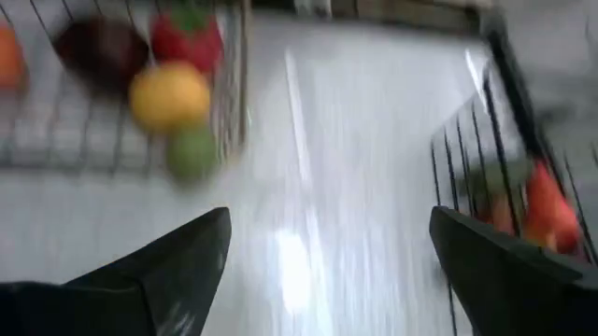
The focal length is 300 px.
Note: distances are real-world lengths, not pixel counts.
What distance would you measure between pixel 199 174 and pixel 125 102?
11.3 cm

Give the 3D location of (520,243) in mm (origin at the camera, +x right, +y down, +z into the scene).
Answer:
(55, 18, 75)

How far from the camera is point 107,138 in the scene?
29.3 centimetres

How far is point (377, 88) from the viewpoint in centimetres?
39.8

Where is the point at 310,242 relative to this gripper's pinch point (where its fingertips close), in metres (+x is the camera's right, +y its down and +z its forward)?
(-0.001, 0.056, 0.198)

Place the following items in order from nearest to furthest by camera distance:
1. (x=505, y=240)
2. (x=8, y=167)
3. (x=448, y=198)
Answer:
(x=505, y=240) < (x=8, y=167) < (x=448, y=198)

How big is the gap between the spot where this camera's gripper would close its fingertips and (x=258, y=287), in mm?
201

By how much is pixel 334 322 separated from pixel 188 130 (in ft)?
0.739

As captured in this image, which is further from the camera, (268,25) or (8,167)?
(268,25)

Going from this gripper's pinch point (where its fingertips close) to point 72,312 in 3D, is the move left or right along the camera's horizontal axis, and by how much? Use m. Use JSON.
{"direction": "left", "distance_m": 0.043}

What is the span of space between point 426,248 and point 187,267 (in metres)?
0.317

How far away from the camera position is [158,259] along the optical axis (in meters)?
0.067

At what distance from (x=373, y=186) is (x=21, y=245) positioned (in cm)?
33.2

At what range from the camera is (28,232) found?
0.252 m

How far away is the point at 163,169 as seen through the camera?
0.972ft

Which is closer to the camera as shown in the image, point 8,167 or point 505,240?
point 505,240

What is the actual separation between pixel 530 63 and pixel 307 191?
421 mm

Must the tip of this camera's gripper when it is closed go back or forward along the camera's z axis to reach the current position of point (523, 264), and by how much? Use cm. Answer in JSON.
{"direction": "back", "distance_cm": 4.3}

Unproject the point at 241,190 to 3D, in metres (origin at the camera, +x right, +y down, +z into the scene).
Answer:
(-0.060, 0.022, 0.308)

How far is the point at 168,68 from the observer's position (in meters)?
0.269

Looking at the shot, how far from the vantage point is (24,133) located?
0.908ft

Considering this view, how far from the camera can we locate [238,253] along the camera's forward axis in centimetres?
28.7

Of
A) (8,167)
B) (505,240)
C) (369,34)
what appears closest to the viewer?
(505,240)

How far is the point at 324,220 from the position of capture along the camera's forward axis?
319mm

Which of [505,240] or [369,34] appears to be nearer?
[505,240]

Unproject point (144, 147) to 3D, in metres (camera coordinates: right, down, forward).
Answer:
(-0.155, -0.021, 0.299)

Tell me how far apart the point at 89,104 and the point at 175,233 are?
0.962 ft
